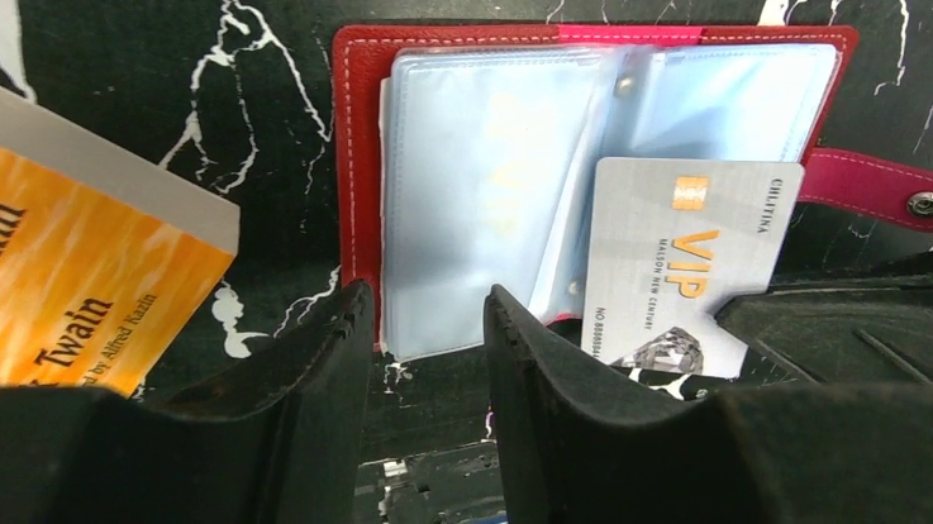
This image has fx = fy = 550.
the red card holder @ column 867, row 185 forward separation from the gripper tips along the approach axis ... 0.05 m.
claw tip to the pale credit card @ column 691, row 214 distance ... 0.08 m.
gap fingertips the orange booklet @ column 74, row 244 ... 0.08 m.
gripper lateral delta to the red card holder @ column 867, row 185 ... 0.15 m right.
